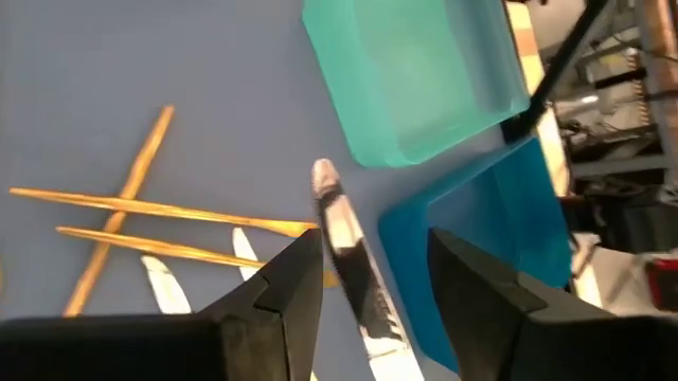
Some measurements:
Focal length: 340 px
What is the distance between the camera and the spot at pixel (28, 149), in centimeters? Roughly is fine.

20 cm from the camera.

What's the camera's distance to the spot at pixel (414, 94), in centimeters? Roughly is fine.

It's roughly 41 cm from the lens.

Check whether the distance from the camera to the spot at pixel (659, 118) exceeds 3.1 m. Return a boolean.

False

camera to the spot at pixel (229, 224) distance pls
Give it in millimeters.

Depth: 266 mm.

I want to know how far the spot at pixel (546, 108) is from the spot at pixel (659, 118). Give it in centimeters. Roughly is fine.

~121 cm

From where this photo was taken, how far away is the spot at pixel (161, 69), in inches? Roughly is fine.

Looks like 10 in.

